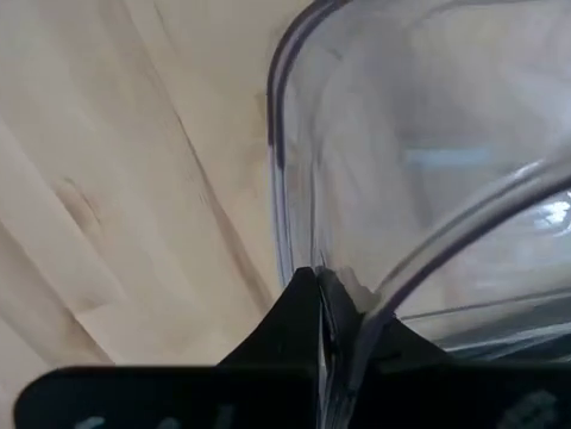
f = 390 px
Has the point at <347, 405> got more than 10 cm of space between it and the camera?
=> No
I'd like to know the distance between the point at <553, 76> and the point at <92, 113>. I need it in cm. Tell me briefly.
=> Approximately 28.2 cm.
How far does the point at <106, 209> sit from the point at <342, 244>? I need it in cm. Tell me briefly.
=> Best guess: 16.2 cm.
What's the z-distance of the point at <527, 328> from the camera? I need it in cm. Tell me briefly.
=> About 32.4 cm from the camera.
Could you estimate how far the point at <553, 76> is from the camera? I need it in cm. Tell me briefly.
=> I'd estimate 24.2 cm.
